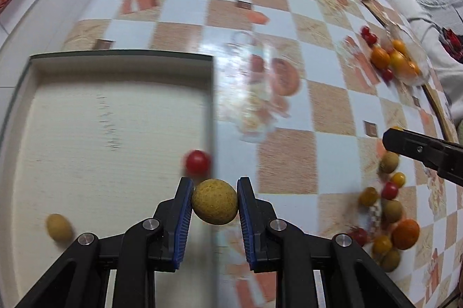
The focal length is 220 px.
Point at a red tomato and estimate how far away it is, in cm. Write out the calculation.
Pixel: (198, 161)
Edge pixels: (198, 149), (198, 175)
Apparent size = 175 - 149 = 26 px
True size ≈ 2.1 cm
Depth = focal length * true size / apparent size = 220 * 2.1 / 26 = 17.8 cm
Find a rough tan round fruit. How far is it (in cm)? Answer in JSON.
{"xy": [214, 197], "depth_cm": 10.7}
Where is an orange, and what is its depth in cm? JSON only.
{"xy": [379, 57], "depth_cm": 25.2}
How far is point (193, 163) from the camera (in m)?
0.169
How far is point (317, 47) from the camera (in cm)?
26.4
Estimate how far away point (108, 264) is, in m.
0.062
